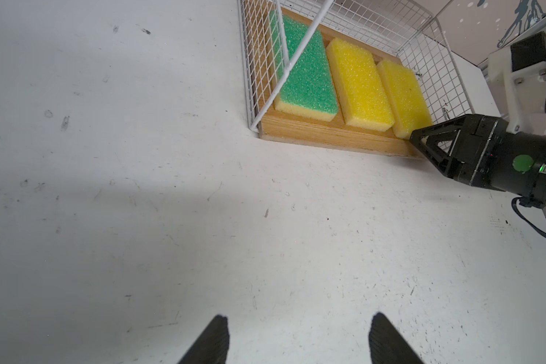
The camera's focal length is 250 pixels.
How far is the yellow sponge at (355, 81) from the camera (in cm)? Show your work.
Physical size ≈ 12.1 cm
Edges: (342, 40), (372, 129)
Size in the image = √((372 − 342)² + (129 − 40)²) = 94 px
Depth = focal length × physical size / size in the image = 250 × 12.1 / 94 = 32.2 cm
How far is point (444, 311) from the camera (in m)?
0.294
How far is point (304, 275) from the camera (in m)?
0.222
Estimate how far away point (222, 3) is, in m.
0.290
